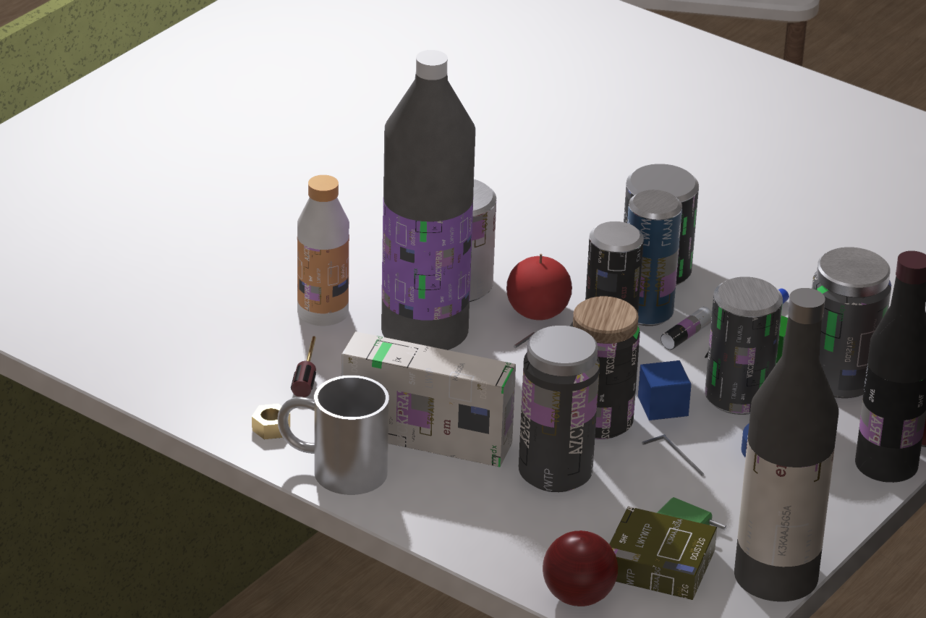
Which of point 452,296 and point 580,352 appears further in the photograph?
point 452,296

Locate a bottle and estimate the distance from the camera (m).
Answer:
[323,255], 2.948 m

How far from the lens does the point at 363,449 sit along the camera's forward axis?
274.2 cm

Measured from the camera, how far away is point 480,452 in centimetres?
280.7

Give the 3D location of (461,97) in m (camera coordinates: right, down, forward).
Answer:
(-0.002, -0.240, 3.381)

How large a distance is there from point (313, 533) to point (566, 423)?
1.514 metres

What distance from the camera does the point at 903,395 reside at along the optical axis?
2.751 m

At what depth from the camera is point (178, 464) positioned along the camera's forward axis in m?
3.847

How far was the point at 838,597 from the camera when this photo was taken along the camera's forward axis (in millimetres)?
4119

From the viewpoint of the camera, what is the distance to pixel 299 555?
4161 mm

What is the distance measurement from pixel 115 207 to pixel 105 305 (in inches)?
7.28

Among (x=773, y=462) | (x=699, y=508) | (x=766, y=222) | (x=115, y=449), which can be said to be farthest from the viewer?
(x=115, y=449)

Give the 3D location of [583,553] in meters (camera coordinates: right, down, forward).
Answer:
(0.105, 0.213, 2.607)

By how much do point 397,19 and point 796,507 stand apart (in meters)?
1.126

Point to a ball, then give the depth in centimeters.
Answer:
(580, 568), 260.3 centimeters

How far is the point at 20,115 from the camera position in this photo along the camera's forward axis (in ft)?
10.894

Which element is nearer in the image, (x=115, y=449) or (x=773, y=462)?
(x=773, y=462)

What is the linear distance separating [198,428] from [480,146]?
59.9 centimetres

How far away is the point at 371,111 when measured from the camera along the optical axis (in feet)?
10.987
